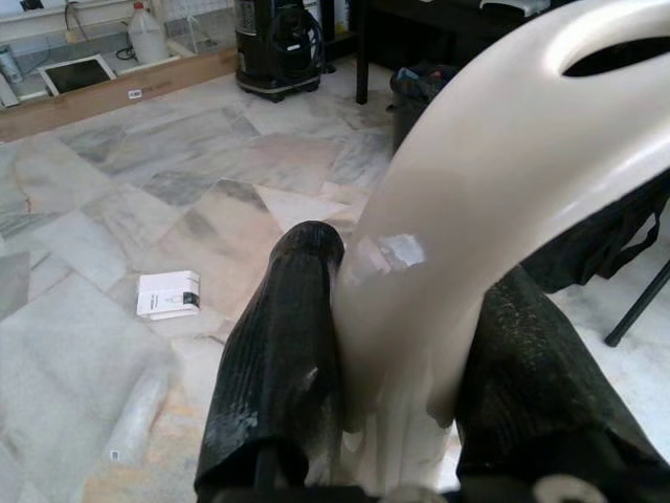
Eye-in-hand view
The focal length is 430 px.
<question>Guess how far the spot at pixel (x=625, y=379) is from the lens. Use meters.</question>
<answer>0.836 meters</answer>
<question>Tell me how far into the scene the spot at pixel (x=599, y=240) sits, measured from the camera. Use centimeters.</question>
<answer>96.1 centimeters</answer>
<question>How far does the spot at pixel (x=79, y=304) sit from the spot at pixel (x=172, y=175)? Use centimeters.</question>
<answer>51.7 centimeters</answer>
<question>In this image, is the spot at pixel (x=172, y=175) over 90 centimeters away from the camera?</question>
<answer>yes</answer>
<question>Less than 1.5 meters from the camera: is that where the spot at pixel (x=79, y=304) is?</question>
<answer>yes</answer>
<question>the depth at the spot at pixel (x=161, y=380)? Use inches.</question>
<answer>31.4 inches</answer>
